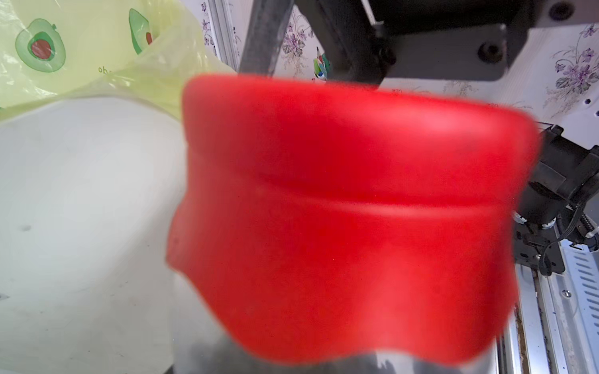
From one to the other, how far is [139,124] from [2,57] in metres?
0.234

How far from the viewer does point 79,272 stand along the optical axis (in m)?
0.150

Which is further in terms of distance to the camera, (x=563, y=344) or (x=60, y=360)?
(x=563, y=344)

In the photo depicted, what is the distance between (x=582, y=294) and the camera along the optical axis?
33.9 cm

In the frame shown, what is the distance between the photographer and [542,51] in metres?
0.542

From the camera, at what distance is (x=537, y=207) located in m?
0.387

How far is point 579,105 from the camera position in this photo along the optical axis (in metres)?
0.316

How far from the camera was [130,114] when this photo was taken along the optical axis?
138 millimetres

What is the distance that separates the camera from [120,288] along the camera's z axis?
172mm

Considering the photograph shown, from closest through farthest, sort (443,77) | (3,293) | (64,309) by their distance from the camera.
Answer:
1. (443,77)
2. (3,293)
3. (64,309)

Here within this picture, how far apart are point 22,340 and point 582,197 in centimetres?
58.5

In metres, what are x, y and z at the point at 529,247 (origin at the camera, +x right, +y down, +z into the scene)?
(0.350, 0.086, 0.384)

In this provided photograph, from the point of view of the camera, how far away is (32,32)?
0.266 metres

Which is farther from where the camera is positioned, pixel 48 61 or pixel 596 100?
pixel 596 100

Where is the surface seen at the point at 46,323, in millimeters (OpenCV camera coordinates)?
(-142, 72, 156)

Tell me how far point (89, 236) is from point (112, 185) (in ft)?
0.092

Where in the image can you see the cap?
(351,210)

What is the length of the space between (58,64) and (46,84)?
2.2cm
